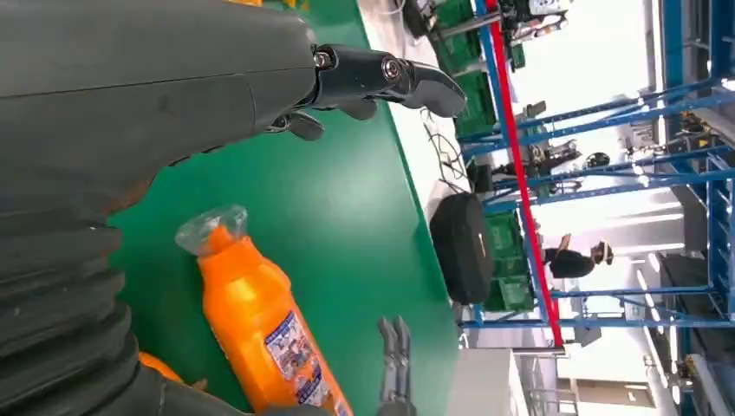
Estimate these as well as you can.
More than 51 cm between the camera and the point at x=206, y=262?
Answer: no
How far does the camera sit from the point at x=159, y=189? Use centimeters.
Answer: About 32.7 cm.
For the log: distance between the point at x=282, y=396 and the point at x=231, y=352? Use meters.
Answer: Close to 0.063 m.
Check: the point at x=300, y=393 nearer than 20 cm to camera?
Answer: no
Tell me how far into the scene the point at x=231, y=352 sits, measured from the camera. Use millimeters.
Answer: 332 mm or so.
